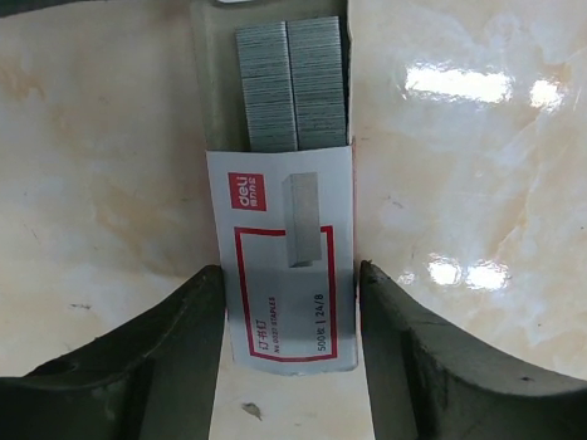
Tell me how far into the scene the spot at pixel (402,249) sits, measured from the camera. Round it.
I'd say 15 cm.

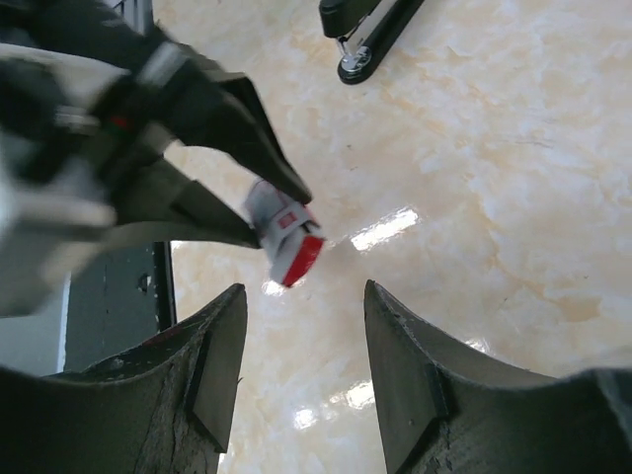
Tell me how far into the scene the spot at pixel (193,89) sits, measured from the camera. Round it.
I'd say 13 cm.

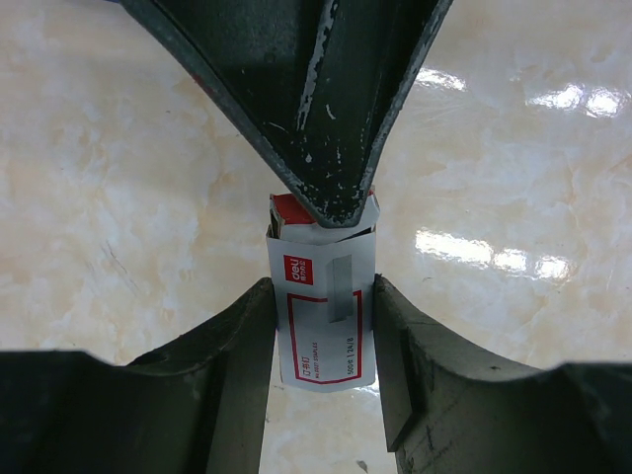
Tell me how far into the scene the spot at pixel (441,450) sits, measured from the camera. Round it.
I'd say 6 cm.

